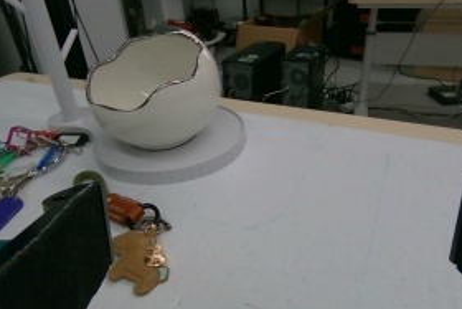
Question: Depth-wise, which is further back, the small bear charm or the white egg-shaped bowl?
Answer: The white egg-shaped bowl

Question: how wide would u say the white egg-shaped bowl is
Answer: Approximately 0.121 m

